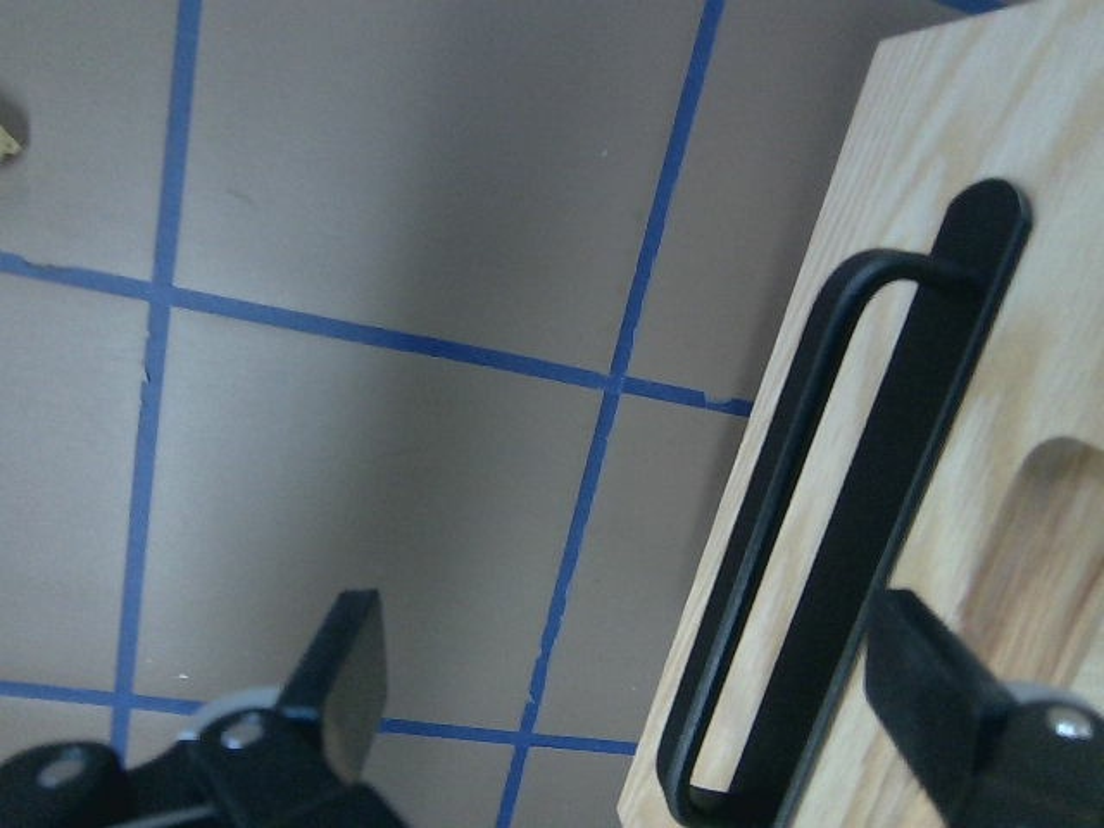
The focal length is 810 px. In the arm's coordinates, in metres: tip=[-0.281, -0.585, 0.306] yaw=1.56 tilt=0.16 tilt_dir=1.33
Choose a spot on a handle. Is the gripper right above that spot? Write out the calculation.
Handle: pixel (963, 276)
Spot straight below the gripper: (515, 357)
Gap right in the picture ~ 0.110 m
Gap up in the picture ~ 0.056 m
Picture right, in the arm's axes = (cos(yaw), sin(yaw)) = (cos(1.56), sin(1.56)) = (0.011, 1.000)
Picture up, in the arm's axes = (-sin(yaw), cos(yaw)) = (-1.000, 0.011)
Move = gap right * picture right + gap up * picture up = 0.110 * (0.011, 1.000) + 0.056 * (-1.000, 0.011) = (-0.055, 0.111) m
Goal = tip + move = (-0.281, -0.585) + (-0.055, 0.111) = (-0.336, -0.474) m
Length of the move = sqrt((-0.055)**2 + 0.111**2) = 0.124 m
Lined up (within 0.02 m)? 0.124 >= 0.02, so no
